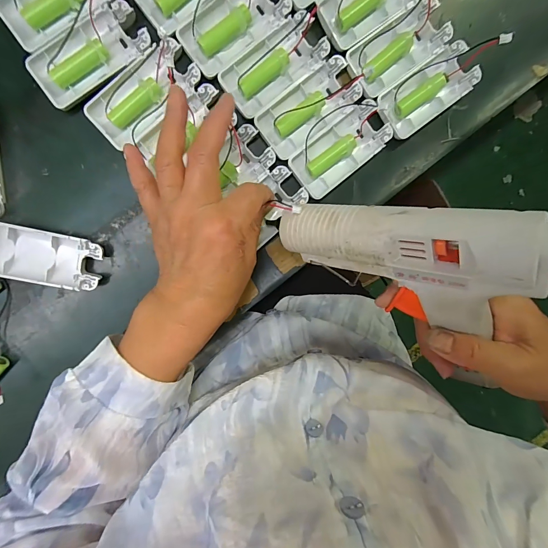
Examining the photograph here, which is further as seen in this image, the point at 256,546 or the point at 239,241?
the point at 239,241

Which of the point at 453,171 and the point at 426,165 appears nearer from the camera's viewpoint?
the point at 426,165

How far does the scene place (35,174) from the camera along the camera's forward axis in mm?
280

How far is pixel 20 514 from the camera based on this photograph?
230 mm

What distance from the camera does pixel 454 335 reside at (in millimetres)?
232

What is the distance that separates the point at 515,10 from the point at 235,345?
0.414 metres

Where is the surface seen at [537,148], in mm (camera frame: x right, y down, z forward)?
(820, -391, 1017)

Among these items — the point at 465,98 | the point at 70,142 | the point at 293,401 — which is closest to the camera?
the point at 293,401

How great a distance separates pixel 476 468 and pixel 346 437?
7.9cm

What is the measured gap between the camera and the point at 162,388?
0.248 meters

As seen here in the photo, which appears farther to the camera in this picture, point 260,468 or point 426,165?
point 426,165

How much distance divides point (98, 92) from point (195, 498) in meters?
0.309

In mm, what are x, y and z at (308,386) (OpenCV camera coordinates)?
(26, 87, 252)

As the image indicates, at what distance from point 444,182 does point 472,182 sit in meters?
0.086

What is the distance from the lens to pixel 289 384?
0.812 feet

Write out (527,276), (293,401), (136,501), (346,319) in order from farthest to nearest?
(346,319), (293,401), (136,501), (527,276)

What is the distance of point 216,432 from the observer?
0.228 meters

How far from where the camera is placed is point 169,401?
26.2 centimetres

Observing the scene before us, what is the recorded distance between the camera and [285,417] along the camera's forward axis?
0.815 feet

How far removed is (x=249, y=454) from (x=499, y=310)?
19.3 centimetres

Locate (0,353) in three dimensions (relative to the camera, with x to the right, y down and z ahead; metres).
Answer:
(-0.246, 0.072, 0.293)

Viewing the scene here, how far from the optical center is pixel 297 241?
0.824ft

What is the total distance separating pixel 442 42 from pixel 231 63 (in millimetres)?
187
